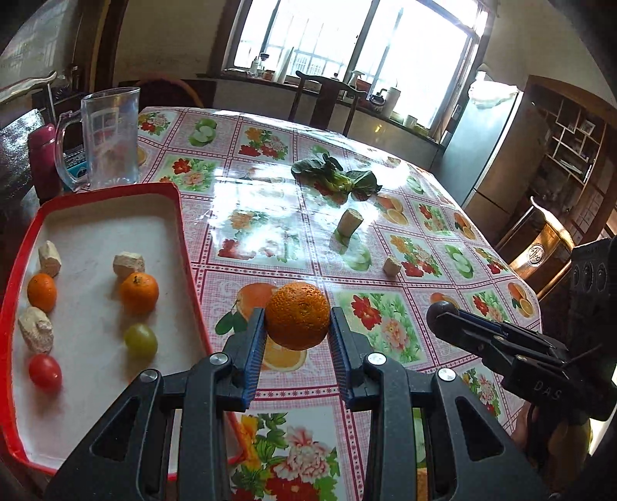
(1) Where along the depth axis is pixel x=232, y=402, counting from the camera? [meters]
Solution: 0.066 m
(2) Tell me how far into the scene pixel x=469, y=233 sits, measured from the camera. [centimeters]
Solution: 48.6 cm
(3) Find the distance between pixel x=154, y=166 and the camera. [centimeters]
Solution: 32.9 cm
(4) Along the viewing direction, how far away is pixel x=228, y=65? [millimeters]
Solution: 1230 mm
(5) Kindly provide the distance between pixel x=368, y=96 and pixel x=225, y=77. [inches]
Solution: 39.8 in
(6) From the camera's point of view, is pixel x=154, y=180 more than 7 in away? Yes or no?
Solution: yes
